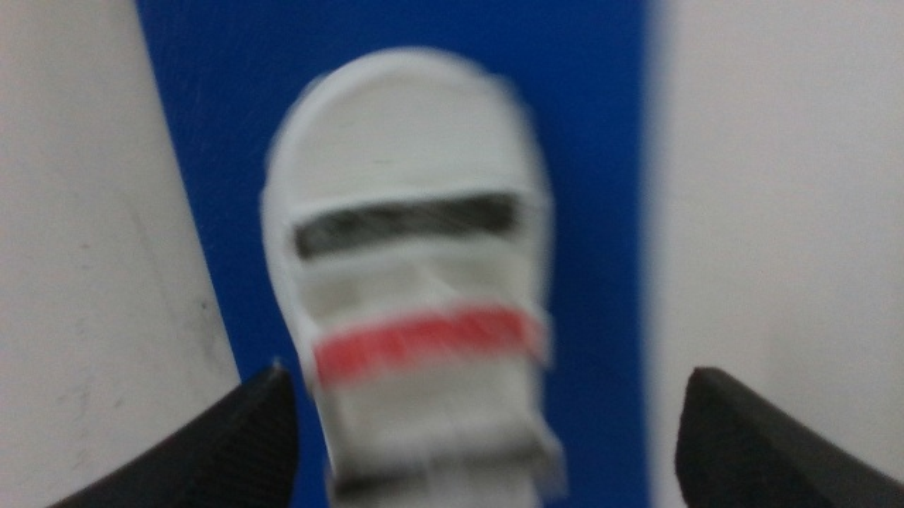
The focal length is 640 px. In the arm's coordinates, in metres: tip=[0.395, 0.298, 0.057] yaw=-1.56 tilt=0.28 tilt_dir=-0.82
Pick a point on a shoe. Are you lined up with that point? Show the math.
Shoe: pixel (410, 268)
Where the gripper would land: (462, 396)
Error right in the image: about -0.010 m
Error up in the image: about 0.026 m
Image right, in the arm's axes = (cos(yaw), sin(yaw)) = (cos(-1.56), sin(-1.56)) = (0.011, -1.000)
Image up, in the arm's axes = (-sin(yaw), cos(yaw)) = (1.000, 0.011)
Move = error right * image right + error up * image up = -0.010 * (0.011, -1.000) + 0.026 * (1.000, 0.011) = (0.026, 0.010) m
Goal = tip + move = (0.395, 0.298) + (0.026, 0.010) = (0.421, 0.308) m
Length of the move = sqrt(0.026^2 + 0.010^2) = 0.028 m
Lined up (within 0.02 m)? 0.028 >= 0.02, so no
